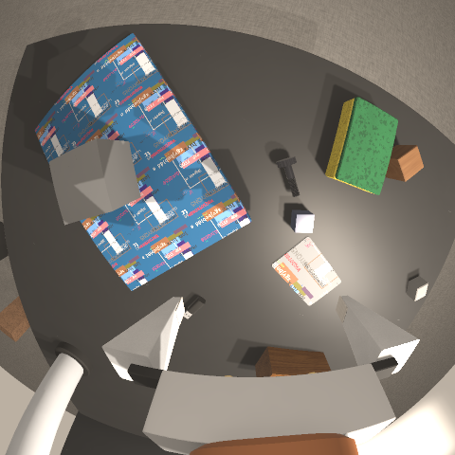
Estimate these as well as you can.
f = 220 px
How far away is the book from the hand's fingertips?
0.15 m
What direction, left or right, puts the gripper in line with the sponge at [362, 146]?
right
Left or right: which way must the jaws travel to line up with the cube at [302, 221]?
right
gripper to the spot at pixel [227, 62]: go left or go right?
left
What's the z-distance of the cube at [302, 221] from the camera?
0.21 m
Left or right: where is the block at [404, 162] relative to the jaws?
right
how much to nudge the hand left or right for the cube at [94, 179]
left 0.13 m
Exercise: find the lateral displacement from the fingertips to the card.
right 0.06 m
